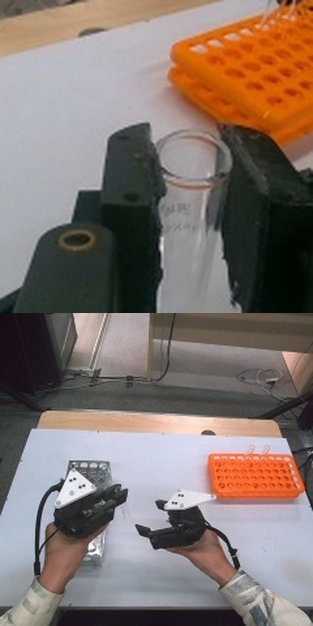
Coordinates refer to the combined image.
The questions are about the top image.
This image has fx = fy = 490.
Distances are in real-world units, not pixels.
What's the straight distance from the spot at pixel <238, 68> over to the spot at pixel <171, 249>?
My estimate is 332 millimeters.
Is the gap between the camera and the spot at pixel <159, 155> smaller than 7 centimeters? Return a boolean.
False
